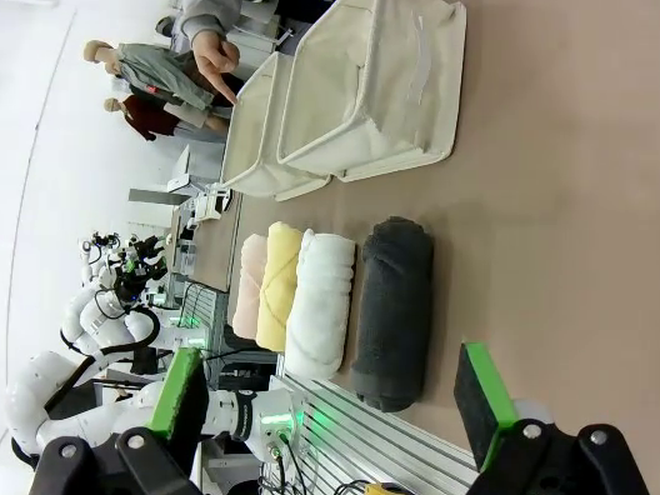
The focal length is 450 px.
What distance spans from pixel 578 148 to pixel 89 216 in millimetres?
5164

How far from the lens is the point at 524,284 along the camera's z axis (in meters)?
0.389

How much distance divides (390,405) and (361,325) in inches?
3.71

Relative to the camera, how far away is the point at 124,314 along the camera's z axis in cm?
115.6

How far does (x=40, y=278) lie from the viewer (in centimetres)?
426.1

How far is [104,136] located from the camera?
474.0 cm

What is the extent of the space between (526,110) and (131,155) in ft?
17.134

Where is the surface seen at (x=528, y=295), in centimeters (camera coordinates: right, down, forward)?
(17.9, 4.4, 38.4)

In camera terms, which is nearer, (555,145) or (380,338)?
(555,145)

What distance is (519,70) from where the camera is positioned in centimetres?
42.2

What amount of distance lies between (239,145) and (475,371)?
3.042ft

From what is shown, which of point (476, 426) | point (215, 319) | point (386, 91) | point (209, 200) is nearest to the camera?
point (476, 426)

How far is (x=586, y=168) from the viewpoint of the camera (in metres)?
0.341

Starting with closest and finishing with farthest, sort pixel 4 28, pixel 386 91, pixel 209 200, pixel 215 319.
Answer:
pixel 386 91 → pixel 215 319 → pixel 209 200 → pixel 4 28

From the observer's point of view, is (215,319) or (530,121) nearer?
(530,121)

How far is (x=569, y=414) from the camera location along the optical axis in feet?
1.045

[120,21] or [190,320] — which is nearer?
[190,320]

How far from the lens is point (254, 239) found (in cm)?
93.1

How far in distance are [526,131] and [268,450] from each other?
96.0 centimetres

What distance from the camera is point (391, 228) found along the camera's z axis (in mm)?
498

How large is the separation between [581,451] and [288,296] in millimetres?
698

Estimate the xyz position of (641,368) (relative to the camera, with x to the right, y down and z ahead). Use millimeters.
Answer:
(228, 90, 270)

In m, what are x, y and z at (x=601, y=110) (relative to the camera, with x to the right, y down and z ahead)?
(0.234, -0.117, 0.329)
